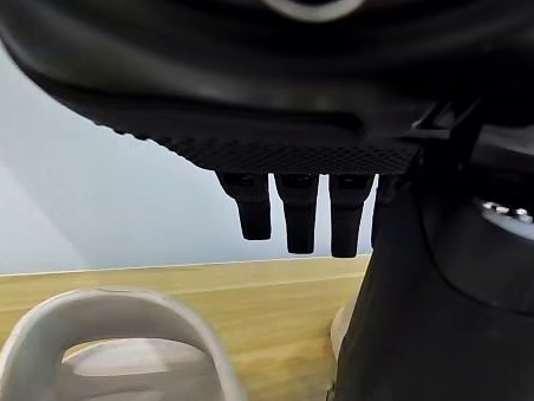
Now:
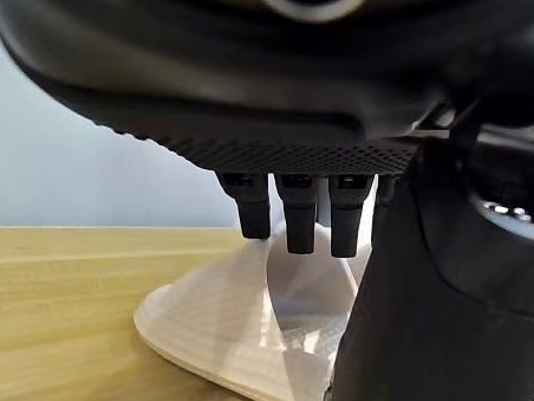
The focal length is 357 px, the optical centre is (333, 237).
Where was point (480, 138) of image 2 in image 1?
on the gripper
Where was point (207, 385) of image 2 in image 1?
hidden
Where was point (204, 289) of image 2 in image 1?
hidden
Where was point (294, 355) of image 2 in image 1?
hidden
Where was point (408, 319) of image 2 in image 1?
on the gripper
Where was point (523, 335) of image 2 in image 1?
on the gripper
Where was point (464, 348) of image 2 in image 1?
on the gripper
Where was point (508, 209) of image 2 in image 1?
on the gripper
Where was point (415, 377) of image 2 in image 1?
on the gripper
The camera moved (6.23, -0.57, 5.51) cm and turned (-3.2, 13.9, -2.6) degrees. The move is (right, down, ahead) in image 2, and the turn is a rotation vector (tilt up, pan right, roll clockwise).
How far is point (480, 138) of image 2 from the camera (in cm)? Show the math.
In image 1: it moves with the camera, so can't triangulate
Depth by eye ≈ 5.4 cm
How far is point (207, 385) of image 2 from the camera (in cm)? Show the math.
In image 1: hidden, so can't triangulate
Depth by eye ≈ 17.9 cm
